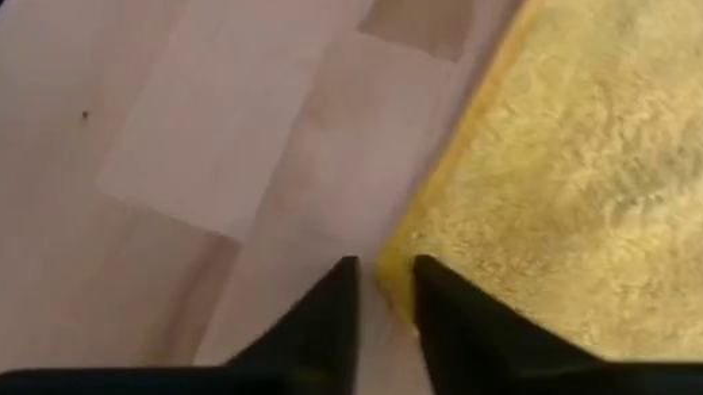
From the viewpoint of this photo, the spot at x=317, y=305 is 7.6 centimetres away.
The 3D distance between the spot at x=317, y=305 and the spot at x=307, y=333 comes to 1.0 centimetres.
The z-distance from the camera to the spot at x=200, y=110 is 10.9 centimetres.
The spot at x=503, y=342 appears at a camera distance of 6.4 centimetres.
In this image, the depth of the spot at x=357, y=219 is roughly 10.4 centimetres.
